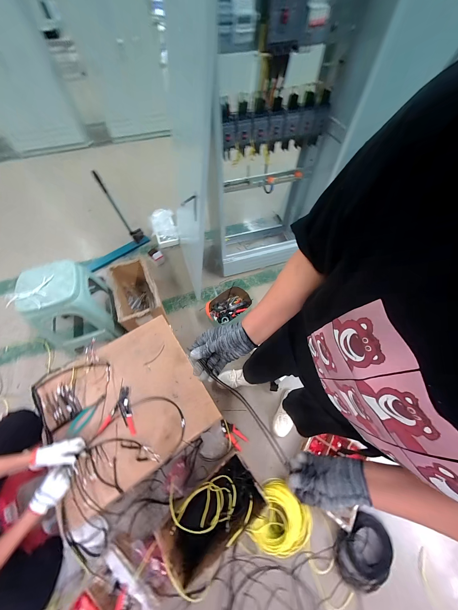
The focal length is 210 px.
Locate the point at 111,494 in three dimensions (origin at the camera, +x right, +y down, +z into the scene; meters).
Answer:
(-0.438, 0.709, 0.782)

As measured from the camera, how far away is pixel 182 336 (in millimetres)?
1376

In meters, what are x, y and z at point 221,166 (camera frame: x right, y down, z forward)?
(-0.054, -0.967, 1.463)

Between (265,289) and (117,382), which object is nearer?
(117,382)

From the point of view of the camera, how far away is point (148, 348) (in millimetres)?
1035

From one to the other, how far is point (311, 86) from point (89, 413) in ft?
6.283

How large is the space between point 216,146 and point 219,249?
29.14 inches

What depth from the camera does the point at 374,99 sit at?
0.929 meters

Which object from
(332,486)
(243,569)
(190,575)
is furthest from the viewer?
(243,569)

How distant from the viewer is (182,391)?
36.42 inches

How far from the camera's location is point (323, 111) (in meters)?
1.070

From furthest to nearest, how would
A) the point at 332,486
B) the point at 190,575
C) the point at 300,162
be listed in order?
the point at 300,162 → the point at 190,575 → the point at 332,486

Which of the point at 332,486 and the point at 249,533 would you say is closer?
the point at 332,486

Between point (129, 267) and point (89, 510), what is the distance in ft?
4.027

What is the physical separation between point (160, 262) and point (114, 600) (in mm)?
1747

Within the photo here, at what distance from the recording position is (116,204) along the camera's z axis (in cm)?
162.3

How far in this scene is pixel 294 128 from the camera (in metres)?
1.094

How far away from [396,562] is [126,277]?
6.804ft

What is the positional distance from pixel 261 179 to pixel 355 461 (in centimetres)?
143.7

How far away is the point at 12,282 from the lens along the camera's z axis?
1645mm

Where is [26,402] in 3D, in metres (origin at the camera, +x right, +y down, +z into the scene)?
(-1.206, 0.581, 1.244)

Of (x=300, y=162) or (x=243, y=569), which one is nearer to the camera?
(x=243, y=569)

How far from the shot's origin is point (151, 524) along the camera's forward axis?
949 mm
